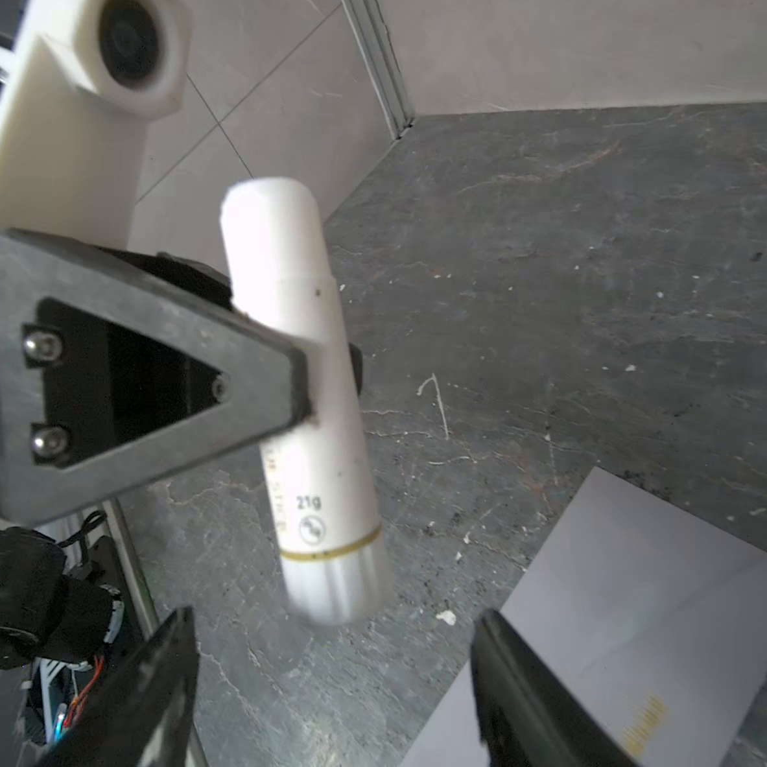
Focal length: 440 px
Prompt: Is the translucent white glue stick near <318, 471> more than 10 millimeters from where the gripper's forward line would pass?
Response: Yes.

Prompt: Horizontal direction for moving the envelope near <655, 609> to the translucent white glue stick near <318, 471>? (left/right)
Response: Left.

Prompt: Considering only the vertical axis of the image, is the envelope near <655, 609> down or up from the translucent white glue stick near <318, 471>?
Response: Down.

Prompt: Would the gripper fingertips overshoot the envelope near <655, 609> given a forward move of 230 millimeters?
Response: Yes.

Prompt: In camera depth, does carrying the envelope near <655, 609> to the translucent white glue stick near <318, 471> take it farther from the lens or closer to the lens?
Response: Closer.

